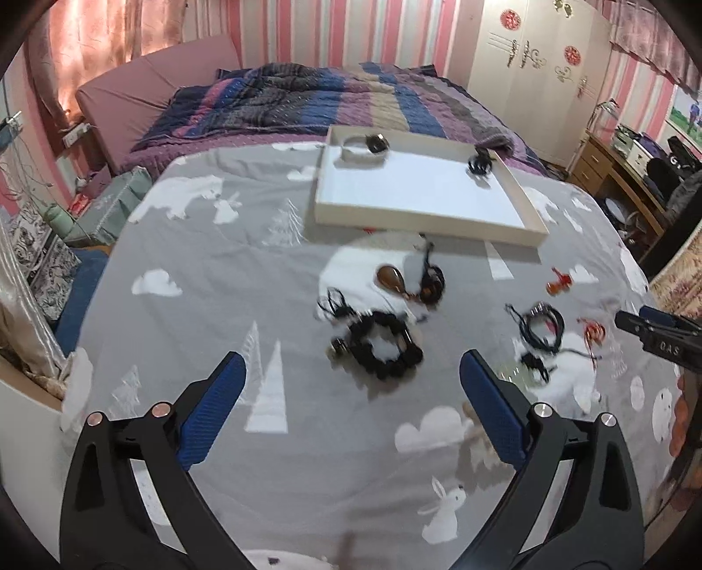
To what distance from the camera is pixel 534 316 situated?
259 mm

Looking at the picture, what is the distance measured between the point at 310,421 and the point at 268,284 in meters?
0.14

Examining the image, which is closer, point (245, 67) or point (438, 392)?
point (438, 392)

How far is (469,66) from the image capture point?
5.382ft

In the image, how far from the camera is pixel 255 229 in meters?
0.31

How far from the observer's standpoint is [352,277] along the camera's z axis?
0.912ft

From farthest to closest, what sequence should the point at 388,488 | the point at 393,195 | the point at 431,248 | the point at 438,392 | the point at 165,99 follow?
the point at 165,99 → the point at 393,195 → the point at 431,248 → the point at 438,392 → the point at 388,488

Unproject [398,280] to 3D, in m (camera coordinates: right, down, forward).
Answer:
(0.048, 0.001, 0.273)

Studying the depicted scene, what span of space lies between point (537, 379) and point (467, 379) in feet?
0.64

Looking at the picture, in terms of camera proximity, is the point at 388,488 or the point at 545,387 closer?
the point at 388,488

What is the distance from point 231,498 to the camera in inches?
5.66

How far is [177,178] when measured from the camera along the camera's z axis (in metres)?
0.37

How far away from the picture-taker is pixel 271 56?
6.462ft

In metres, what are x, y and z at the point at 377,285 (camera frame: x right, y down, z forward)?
(0.027, 0.006, 0.274)

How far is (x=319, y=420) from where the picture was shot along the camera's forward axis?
0.636 feet

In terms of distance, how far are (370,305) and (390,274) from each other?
0.132ft

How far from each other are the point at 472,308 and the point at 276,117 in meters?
1.17

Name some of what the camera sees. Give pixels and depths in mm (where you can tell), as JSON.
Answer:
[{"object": "black cord", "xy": [393, 281]}, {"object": "white tray", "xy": [519, 194], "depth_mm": 374}, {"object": "black bead bracelet", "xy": [386, 347]}]
